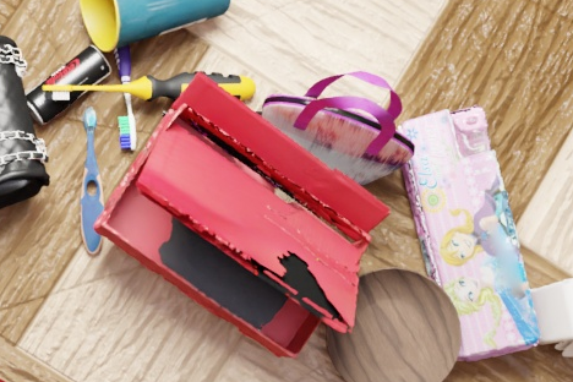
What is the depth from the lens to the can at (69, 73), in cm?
101.1
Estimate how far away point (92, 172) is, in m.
1.00
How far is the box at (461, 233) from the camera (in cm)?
102.0
